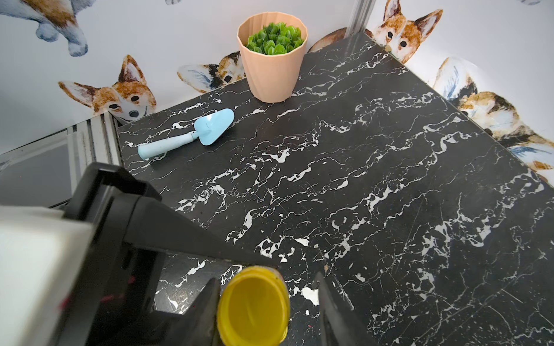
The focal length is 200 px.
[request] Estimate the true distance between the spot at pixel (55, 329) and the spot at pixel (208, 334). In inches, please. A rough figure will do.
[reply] approx. 2in
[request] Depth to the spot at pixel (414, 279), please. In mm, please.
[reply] approx. 309mm
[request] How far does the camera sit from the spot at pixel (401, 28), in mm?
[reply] approx. 531mm
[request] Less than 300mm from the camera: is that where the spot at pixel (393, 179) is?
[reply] no
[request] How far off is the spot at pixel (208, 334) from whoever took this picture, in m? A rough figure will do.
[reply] approx. 0.06m
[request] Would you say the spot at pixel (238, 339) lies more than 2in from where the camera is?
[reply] yes
